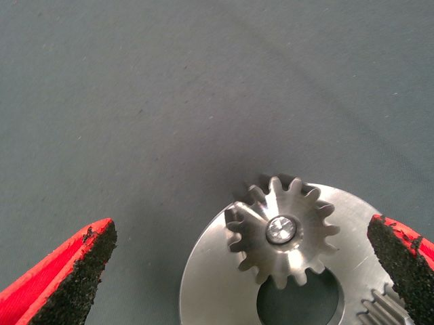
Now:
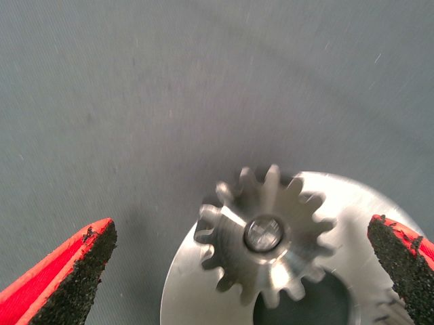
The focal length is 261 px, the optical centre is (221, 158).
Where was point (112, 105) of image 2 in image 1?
[162, 103]
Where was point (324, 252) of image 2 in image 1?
[327, 251]
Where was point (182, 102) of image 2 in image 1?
[222, 108]
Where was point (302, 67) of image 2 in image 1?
[328, 92]
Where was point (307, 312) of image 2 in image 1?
[302, 299]
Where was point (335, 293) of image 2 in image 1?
[327, 287]
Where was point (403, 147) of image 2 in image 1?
[404, 173]
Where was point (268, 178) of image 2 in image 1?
[293, 186]
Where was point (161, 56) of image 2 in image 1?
[209, 66]
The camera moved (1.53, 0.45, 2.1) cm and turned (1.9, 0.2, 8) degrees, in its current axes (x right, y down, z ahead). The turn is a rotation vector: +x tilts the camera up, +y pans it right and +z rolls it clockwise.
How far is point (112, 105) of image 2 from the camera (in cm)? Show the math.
In image 1: (162, 103)
Lens distortion: small
With the camera's turn undone = (162, 103) rotated by (-1.9, -0.2, -8) degrees = (155, 121)
Disparity in x = 155 - 112 = 43 px
Pixels from centre = 155 - 221 = -66 px
Depth = (focal length * move right - pixels from centre * move ahead) / disparity = (261 * 1.53 - (-66) * 2.1) / 43 = (399.33 - (-138.6)) / 43 = 537.93 / 43 = 12.5 cm
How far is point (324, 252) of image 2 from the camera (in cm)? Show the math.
In image 1: (327, 251)
Lens distortion: small
With the camera's turn undone = (327, 251) rotated by (-1.9, -0.2, -8) degrees = (340, 245)
Disparity in x = 340 - 324 = 16 px
Pixels from centre = 340 - 221 = 119 px
Depth = (focal length * move right - pixels from centre * move ahead) / disparity = (261 * 1.53 - 119 * 2.1) / 16 = (399.33 - 249.9) / 16 = 149.43 / 16 = 9.3 cm
